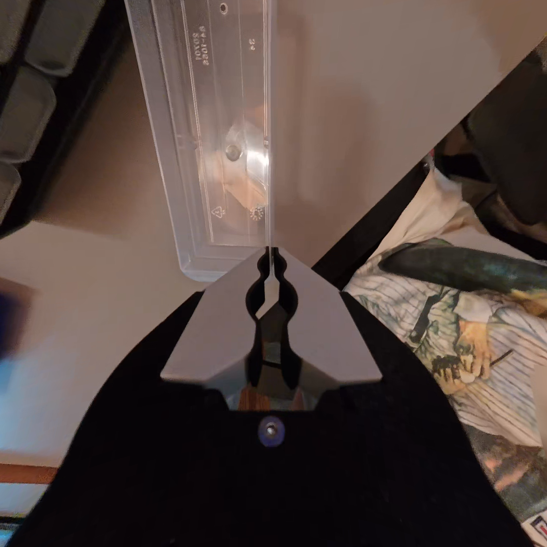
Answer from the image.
In this picture, how far from the camera is the spot at pixel [74, 510]? Tell me briefly.

4.0 cm.

Is the spot at pixel [186, 46] at a shallower depth than the spot at pixel [183, 399]?

no

The spot at pixel [57, 17] — depth? Tell me briefly.

The spot at pixel [57, 17] sits about 10.9 cm away.

Which is further off, the spot at pixel [348, 387] or the spot at pixel [19, 134]? Tell me briefly.

Farther: the spot at pixel [19, 134]

Please tell me the depth of the spot at pixel [110, 308] as seen from the camera. Tell me briefly.

The spot at pixel [110, 308] sits about 27.5 cm away.

how far between the spot at pixel [74, 510] and the spot at pixel [110, 308]
Tell me briefly.

It's about 28.5 cm.

Judging from the image, how far is the spot at pixel [348, 387] from the spot at pixel [186, 46]? Tell me briefly.

~19.2 cm

